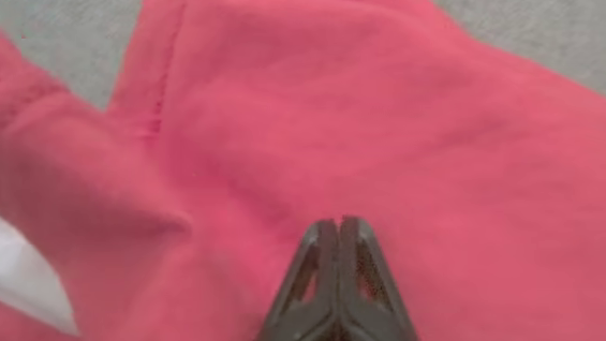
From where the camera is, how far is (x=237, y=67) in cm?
12.0

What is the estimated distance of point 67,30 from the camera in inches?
7.74

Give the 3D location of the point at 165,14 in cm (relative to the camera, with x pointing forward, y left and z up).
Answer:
(13.1, 3.3, 3.8)

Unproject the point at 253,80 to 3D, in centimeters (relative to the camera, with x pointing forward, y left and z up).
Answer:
(11.8, 1.1, 2.0)

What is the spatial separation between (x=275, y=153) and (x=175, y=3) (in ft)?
0.16

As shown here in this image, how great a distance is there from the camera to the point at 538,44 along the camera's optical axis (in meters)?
0.16

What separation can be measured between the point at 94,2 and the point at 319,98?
0.427ft

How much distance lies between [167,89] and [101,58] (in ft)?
0.24

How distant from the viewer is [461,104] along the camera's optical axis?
106 millimetres

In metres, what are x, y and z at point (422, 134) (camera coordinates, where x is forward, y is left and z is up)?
(0.105, -0.024, 0.007)

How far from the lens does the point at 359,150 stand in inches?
4.18

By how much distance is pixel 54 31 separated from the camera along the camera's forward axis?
0.649ft

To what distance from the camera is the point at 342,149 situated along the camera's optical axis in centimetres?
10.7

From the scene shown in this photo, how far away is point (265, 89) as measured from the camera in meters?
0.12

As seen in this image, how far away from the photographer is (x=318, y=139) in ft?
0.36
